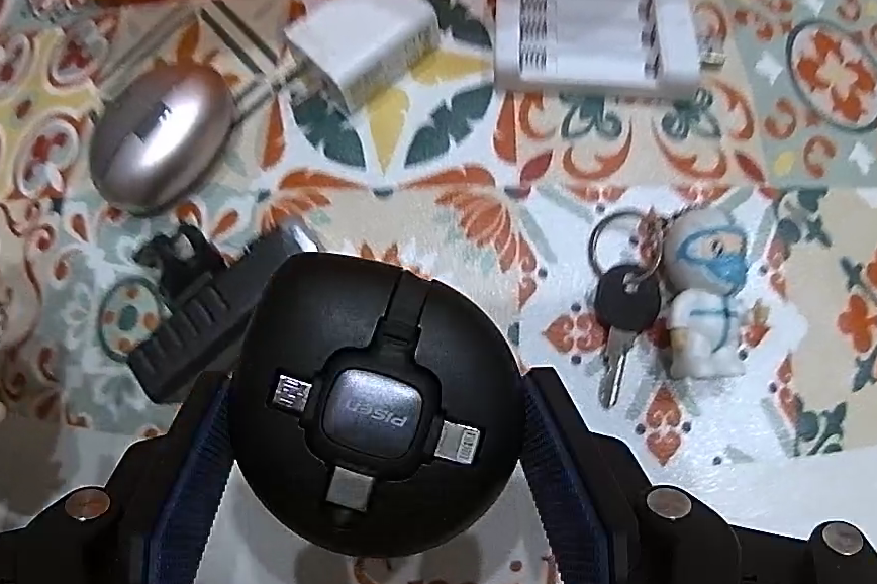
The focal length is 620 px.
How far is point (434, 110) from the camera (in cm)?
22.2
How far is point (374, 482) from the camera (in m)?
0.098
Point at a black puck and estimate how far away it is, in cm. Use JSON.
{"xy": [375, 410], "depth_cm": 10.1}
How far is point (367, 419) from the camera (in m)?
0.101
